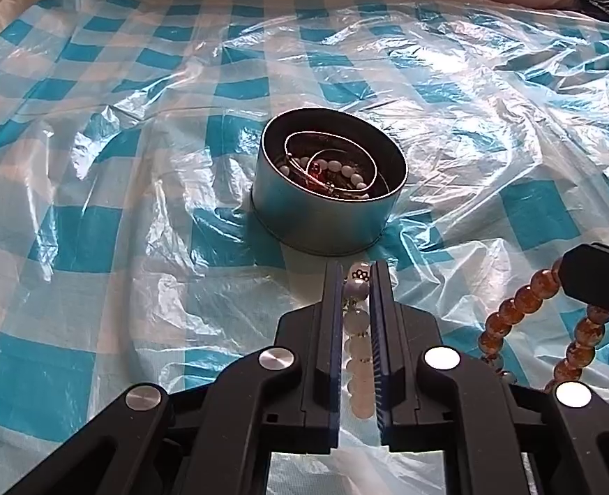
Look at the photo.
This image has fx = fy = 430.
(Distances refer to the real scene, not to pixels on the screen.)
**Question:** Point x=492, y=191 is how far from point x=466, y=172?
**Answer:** 0.031 m

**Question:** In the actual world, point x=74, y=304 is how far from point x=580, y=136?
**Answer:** 0.489 m

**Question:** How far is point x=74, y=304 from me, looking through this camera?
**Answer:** 0.214 m

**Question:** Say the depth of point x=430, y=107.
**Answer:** 0.411 m

